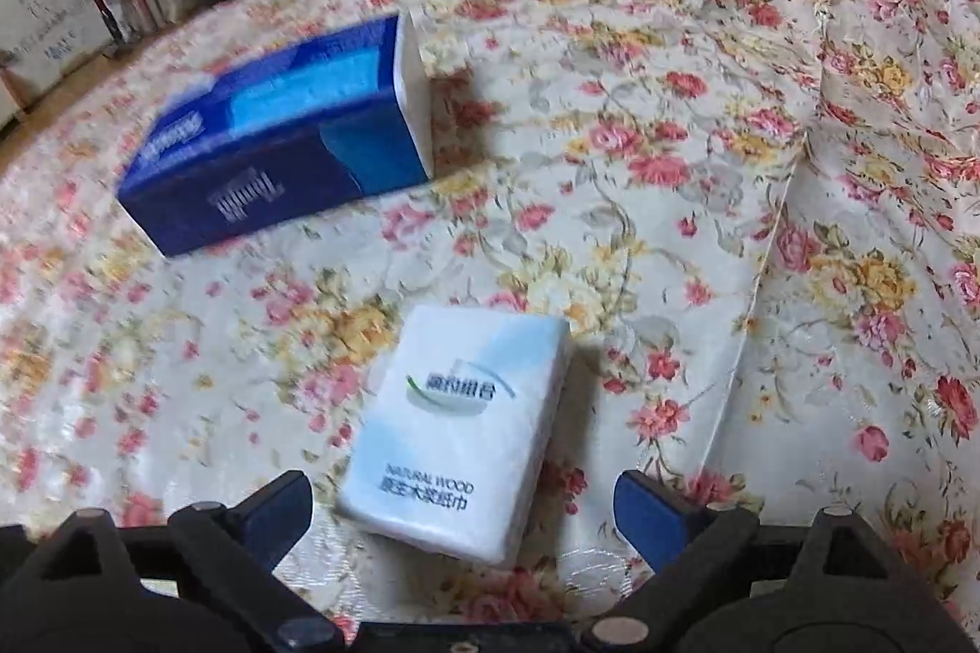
When the blue tissue box at (323,122) is dragged toward the photo's centre, which side of it trails, right or left?
Answer: left
If the blue tissue box at (323,122) swapped spots with whatever lies at the centre of the frame, would the blue tissue box at (323,122) head left or right?
Answer: right
